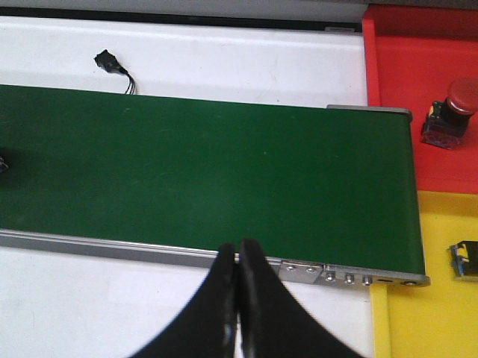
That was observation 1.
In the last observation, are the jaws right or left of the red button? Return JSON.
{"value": "left"}
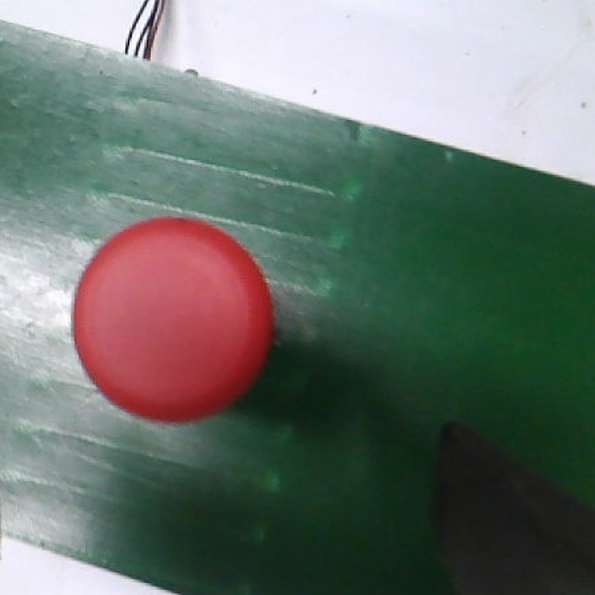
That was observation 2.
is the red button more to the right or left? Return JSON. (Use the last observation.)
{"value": "left"}
